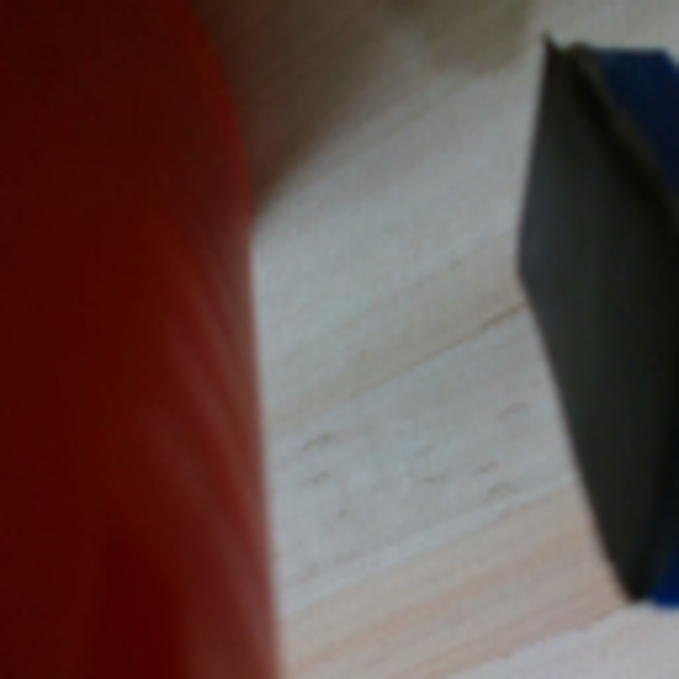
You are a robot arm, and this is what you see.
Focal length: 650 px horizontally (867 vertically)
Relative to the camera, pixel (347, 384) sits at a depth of 11.0 centimeters.
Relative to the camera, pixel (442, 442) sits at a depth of 11.8 centimeters.
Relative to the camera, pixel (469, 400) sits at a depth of 11.4 centimeters.
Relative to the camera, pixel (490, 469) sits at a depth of 12.3 centimeters.
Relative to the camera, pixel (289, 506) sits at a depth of 12.5 centimeters.
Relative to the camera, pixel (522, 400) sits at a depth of 11.5 centimeters.
